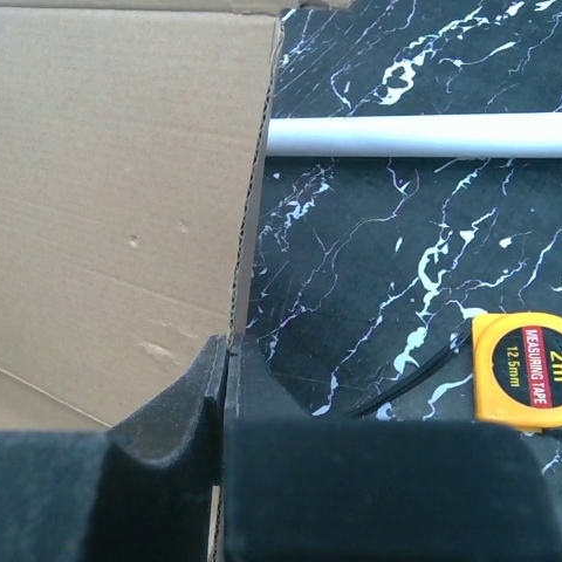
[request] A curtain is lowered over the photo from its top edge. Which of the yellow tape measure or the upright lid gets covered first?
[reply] the upright lid
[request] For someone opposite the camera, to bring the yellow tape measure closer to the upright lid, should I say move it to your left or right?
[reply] right
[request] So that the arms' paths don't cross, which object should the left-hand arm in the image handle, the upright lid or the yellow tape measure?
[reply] the upright lid
